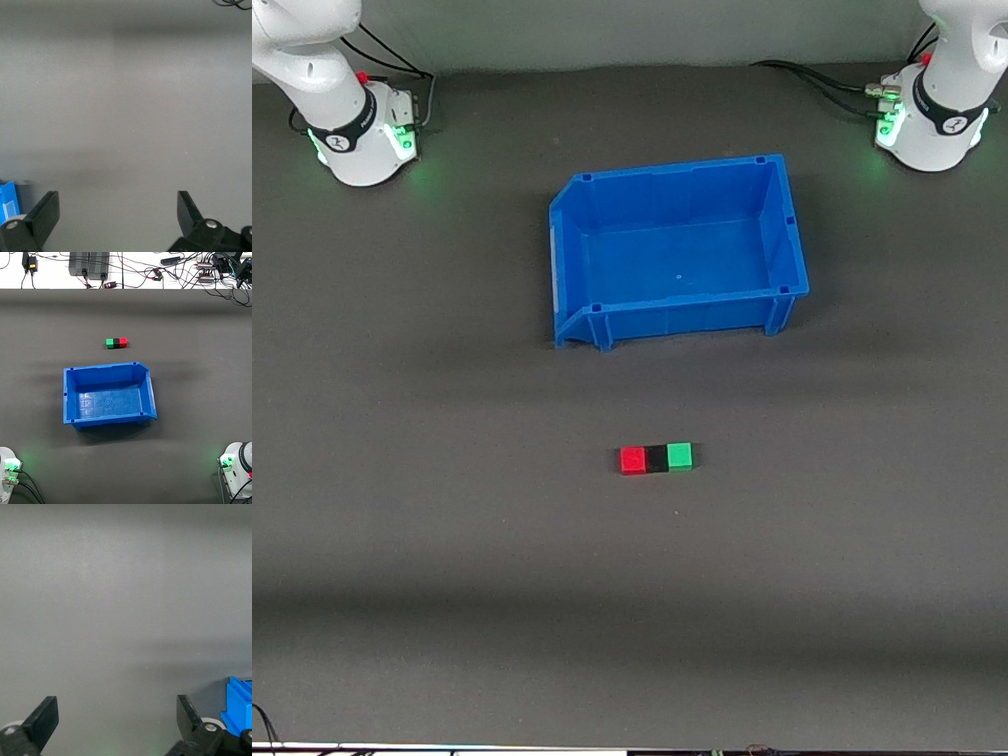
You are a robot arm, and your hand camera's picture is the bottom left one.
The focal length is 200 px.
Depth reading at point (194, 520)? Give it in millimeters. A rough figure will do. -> Close to 516 mm.
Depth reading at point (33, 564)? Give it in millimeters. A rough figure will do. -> Close to 557 mm.
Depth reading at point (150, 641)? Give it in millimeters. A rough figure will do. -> Close to 583 mm.
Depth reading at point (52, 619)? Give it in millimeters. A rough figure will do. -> Close to 584 mm.
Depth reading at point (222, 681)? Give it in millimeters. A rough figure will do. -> Close to 594 mm.
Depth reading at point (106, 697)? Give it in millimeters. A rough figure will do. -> Close to 624 mm.
